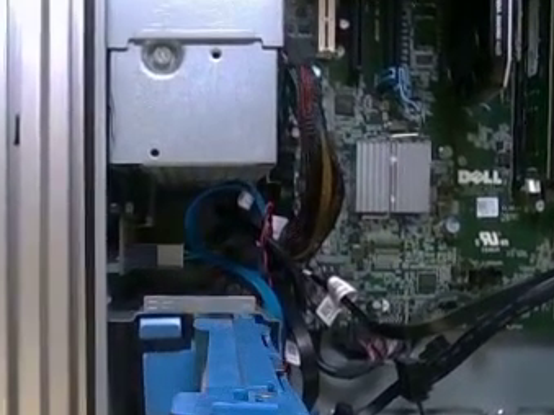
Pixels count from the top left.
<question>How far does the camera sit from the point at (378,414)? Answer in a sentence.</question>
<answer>The z-distance from the camera to the point at (378,414) is 40.4 cm.</answer>
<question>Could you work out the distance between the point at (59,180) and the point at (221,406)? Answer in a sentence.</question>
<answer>The distance of the point at (59,180) from the point at (221,406) is about 30.2 cm.</answer>
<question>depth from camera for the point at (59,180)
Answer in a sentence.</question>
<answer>In this image, the depth of the point at (59,180) is roughly 39.8 cm.</answer>
